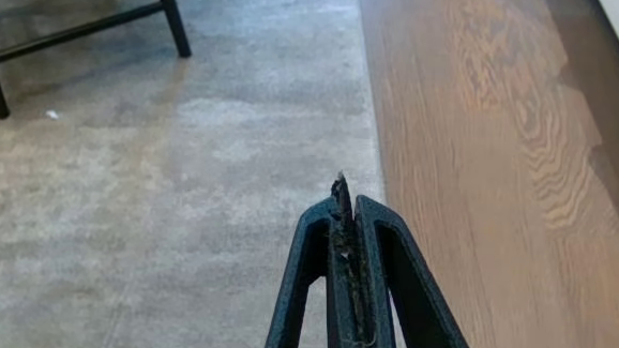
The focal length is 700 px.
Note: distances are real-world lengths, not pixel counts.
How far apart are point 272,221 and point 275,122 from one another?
9.86 inches

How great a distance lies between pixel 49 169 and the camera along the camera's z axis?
131.6cm

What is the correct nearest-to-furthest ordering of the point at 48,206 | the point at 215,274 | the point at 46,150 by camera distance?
the point at 215,274
the point at 48,206
the point at 46,150

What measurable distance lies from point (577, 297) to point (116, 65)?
1032 millimetres

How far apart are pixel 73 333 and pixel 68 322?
2.3 cm

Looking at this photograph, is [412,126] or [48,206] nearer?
[48,206]

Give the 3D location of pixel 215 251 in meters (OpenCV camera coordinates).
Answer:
(-0.159, 0.134, 1.181)

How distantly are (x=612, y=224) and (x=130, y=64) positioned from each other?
3.323 feet

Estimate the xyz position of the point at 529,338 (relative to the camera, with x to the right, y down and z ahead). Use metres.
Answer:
(0.341, 0.256, 1.062)

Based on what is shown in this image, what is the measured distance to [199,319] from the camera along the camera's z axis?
1087 mm

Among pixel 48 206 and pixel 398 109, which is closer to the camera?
pixel 48 206

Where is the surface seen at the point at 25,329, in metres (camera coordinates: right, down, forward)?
(-0.454, 0.248, 1.079)

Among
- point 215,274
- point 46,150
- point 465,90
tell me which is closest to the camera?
point 215,274

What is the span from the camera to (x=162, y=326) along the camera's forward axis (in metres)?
1.082

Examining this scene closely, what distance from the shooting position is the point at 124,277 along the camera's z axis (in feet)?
3.756

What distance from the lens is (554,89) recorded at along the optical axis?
1457mm

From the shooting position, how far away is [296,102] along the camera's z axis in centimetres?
143.4

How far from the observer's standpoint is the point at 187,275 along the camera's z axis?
1.147 metres

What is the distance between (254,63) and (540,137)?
23.77 inches

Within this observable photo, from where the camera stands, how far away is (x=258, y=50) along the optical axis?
5.083 feet

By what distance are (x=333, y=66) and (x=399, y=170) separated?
321mm

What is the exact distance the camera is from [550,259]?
1164 mm
